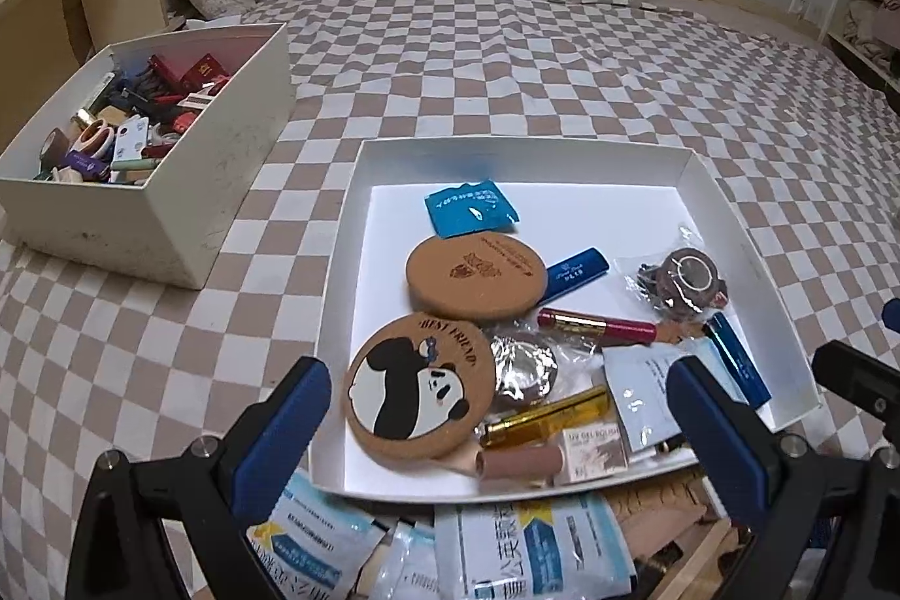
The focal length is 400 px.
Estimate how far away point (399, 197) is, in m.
0.347
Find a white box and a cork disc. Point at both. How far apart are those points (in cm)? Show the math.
White box: pixel (620, 200), depth ~ 36.7 cm
Cork disc: pixel (482, 274), depth ~ 26.7 cm
Difference in the image plane ~ 14.1 cm
Depth difference = 36.7 - 26.7 = 10.0 cm
Distance = sqrt(difference in the image plane**2 + depth difference**2) = sqrt(14.1**2 + 10.0**2) = 17.3 cm
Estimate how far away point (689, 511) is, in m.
0.173
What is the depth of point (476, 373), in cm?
21.2
